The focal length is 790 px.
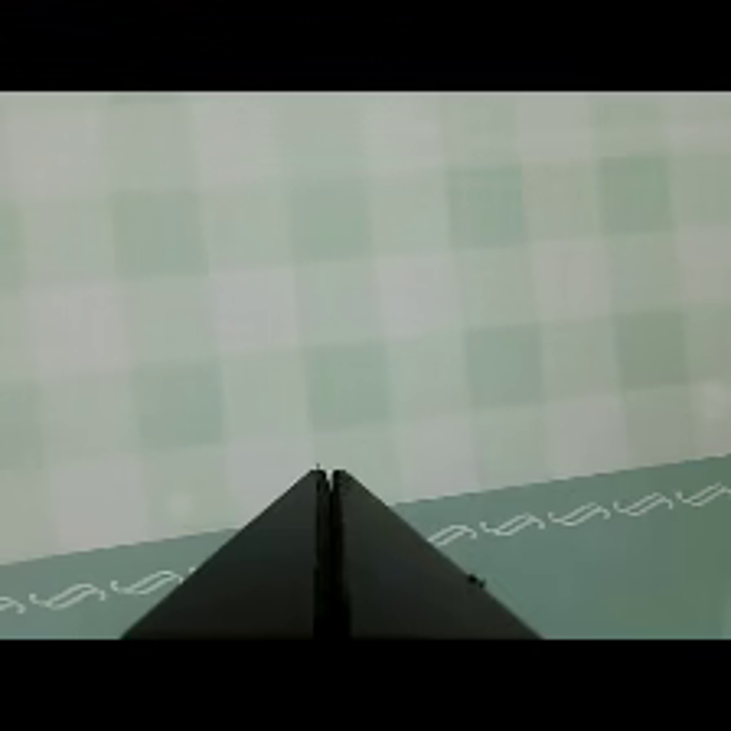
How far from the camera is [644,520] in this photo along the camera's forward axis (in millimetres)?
391

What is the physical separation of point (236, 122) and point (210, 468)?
156 mm

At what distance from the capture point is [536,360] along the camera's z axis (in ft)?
1.24

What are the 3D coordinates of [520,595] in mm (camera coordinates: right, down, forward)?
(87, 105, 380)

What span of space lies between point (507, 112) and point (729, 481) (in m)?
0.22

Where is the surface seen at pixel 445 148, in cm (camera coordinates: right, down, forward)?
(4.9, -10.8, 36.9)

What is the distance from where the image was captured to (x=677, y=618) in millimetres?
395

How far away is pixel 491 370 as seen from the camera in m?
0.37

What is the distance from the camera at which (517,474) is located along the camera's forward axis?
37.8 cm

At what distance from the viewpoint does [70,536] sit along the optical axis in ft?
1.12

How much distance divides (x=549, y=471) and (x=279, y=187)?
7.36 inches

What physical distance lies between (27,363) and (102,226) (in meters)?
0.07

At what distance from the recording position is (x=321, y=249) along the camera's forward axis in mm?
359

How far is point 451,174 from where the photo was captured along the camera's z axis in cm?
36.9

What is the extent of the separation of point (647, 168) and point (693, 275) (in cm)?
5.8

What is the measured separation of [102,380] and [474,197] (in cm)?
19.1

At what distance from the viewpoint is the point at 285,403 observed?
0.36 m

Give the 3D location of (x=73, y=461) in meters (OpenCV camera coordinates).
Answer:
(-0.116, 0.036, 0.340)
